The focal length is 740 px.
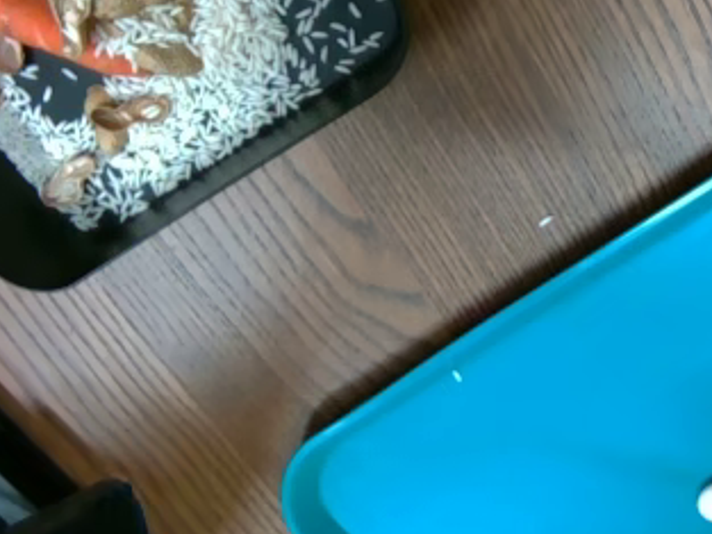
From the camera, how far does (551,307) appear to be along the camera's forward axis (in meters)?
0.308

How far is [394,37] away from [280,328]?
0.447ft

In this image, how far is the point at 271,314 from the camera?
0.337 meters

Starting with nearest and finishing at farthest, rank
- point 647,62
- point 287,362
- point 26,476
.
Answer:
point 647,62, point 287,362, point 26,476

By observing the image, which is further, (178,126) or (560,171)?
(178,126)

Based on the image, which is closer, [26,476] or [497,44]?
[497,44]

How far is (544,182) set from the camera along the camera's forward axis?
11.44 inches

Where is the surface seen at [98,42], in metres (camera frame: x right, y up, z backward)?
(-0.090, 0.081, -0.286)

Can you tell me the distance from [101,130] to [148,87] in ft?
0.090

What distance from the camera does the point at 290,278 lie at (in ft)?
1.078

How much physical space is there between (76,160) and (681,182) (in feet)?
0.802

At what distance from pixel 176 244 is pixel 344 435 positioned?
0.369 feet

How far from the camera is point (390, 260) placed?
1.038 feet

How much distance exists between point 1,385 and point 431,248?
8.39 inches

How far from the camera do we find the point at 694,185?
0.278 metres

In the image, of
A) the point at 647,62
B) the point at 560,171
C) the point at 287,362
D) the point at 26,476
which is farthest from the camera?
the point at 26,476

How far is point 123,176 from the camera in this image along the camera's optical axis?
324 mm

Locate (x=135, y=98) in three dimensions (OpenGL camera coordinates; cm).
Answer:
(-8.3, 6.5, -30.7)

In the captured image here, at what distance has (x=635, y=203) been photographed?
286 millimetres

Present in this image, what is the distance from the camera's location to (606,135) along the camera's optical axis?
27.8 cm

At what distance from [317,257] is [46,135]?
11.6cm

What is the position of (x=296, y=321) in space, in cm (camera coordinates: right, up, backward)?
(-2.4, -2.4, -33.6)

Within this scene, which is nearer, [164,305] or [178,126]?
[178,126]
